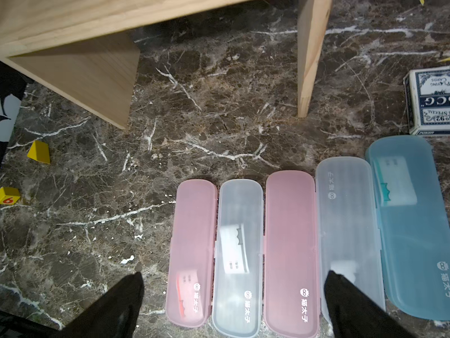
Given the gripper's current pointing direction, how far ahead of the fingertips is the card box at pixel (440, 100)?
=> 22.2cm
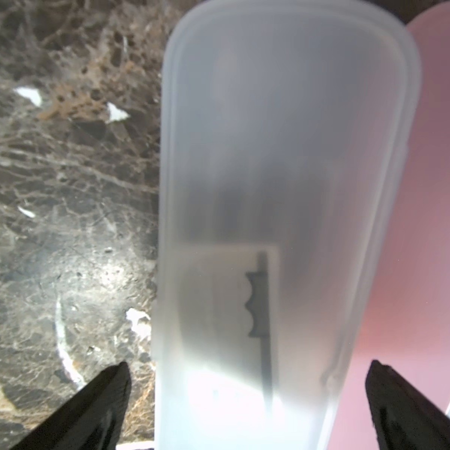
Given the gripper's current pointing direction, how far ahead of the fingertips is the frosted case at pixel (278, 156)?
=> 4.2cm
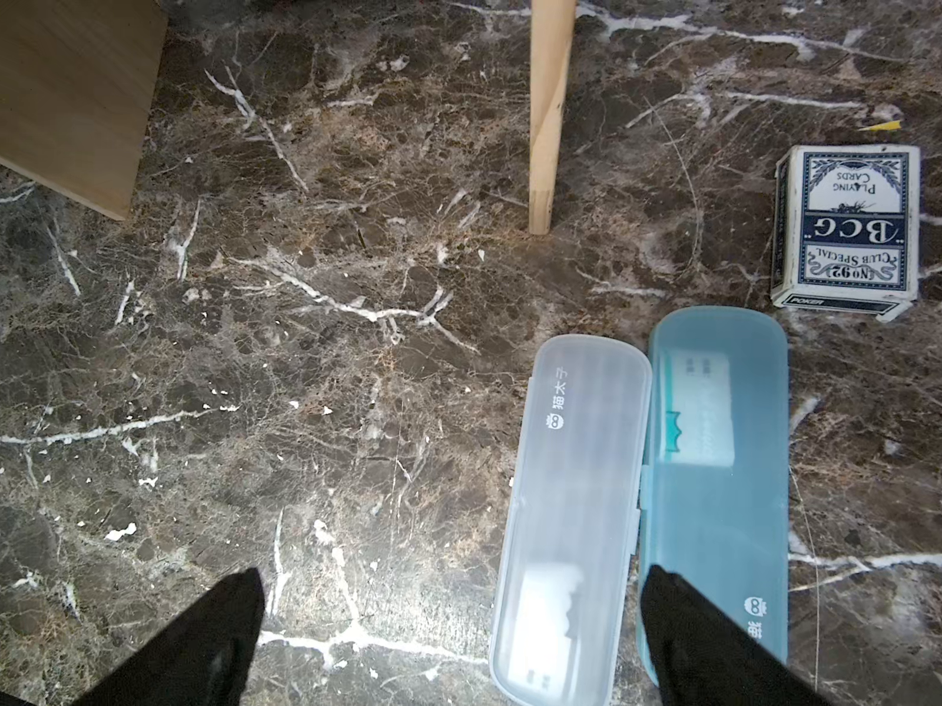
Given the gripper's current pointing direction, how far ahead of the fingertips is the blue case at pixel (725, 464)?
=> 12.7cm
